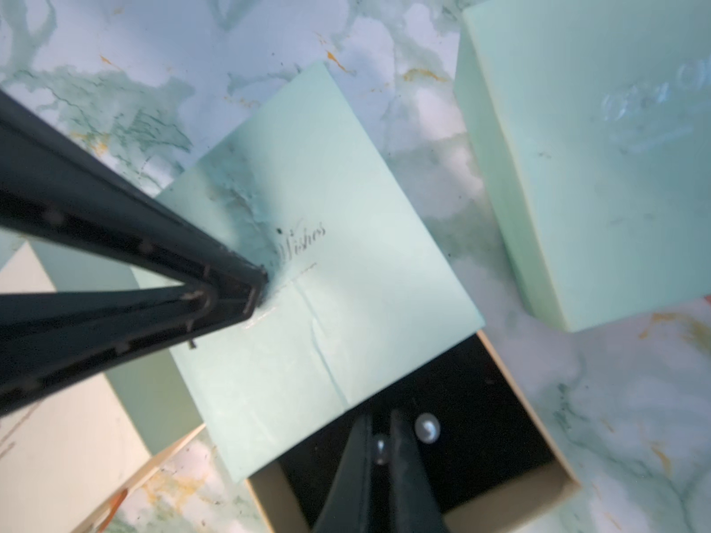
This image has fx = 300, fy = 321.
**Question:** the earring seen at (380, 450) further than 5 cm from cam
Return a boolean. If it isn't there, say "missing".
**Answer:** true

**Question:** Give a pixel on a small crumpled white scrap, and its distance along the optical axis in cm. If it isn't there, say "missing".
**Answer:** missing

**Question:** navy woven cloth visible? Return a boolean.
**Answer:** false

